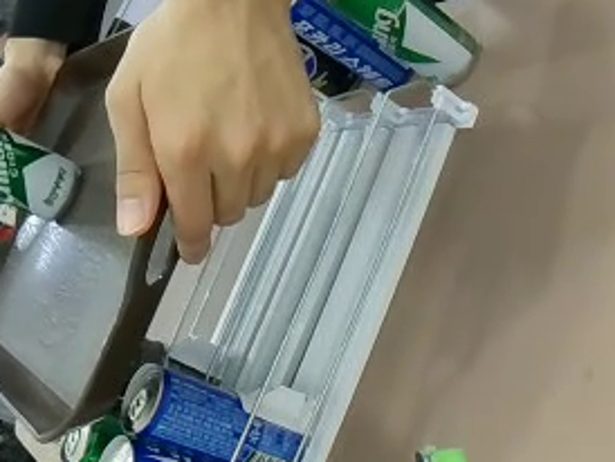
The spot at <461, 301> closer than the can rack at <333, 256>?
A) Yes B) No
A
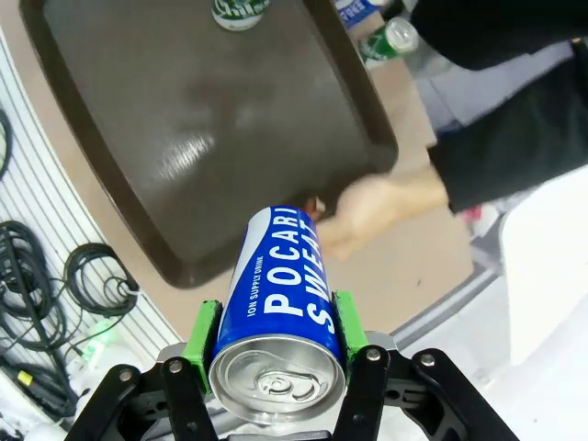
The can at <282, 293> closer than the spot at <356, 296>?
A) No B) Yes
B
